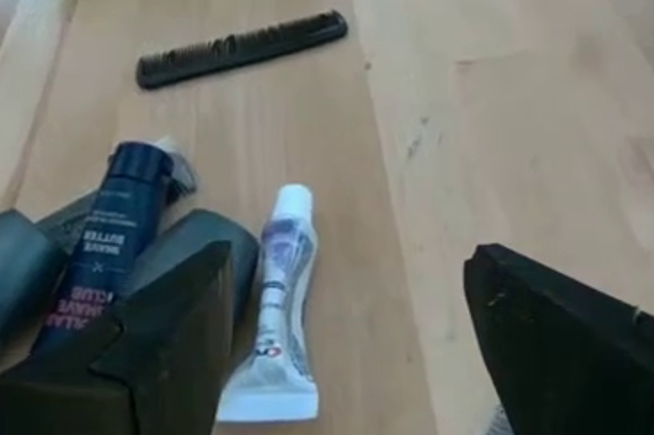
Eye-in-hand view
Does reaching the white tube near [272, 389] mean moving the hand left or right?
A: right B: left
B: left
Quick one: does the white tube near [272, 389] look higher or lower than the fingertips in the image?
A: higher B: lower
B: lower
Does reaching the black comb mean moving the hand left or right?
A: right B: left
B: left
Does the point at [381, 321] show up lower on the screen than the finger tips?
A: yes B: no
A: yes
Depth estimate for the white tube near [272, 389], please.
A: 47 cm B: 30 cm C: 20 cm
C: 20 cm
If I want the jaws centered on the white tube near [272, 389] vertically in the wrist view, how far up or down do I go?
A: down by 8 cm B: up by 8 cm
A: down by 8 cm
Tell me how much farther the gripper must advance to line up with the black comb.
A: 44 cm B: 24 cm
B: 24 cm
